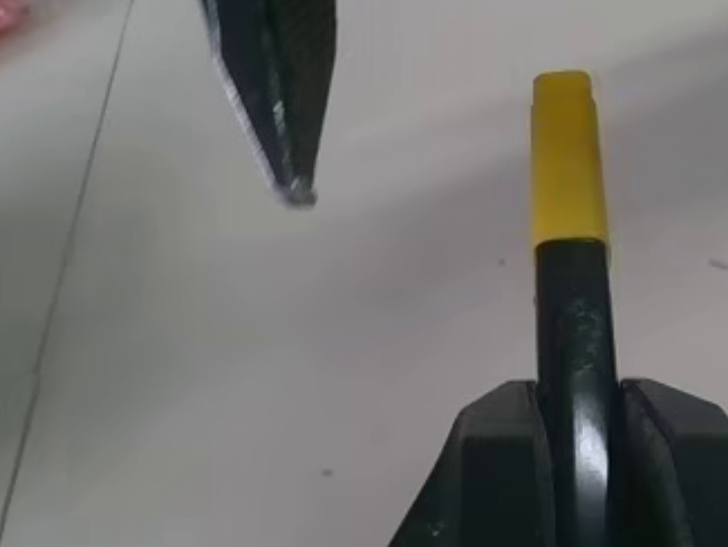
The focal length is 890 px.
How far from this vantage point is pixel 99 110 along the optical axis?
411mm

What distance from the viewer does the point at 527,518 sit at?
6.6 cm

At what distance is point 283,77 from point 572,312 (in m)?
0.047

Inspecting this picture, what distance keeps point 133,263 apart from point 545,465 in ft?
0.902

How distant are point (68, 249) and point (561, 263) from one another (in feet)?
0.921

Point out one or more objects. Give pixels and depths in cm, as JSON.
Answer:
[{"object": "marker", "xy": [576, 328], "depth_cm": 9.8}]

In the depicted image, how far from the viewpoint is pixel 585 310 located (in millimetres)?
100

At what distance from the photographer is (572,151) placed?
114 mm

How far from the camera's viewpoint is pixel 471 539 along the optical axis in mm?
65

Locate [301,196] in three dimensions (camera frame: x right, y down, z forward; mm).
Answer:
(-8, -10, 119)

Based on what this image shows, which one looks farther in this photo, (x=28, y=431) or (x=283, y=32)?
(x=28, y=431)

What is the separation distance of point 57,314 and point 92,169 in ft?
0.258

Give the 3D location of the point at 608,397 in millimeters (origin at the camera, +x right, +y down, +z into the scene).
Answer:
(26, 13, 91)

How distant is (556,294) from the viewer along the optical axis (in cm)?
10.3

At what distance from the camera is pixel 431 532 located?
69mm

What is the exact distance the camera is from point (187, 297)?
305 mm
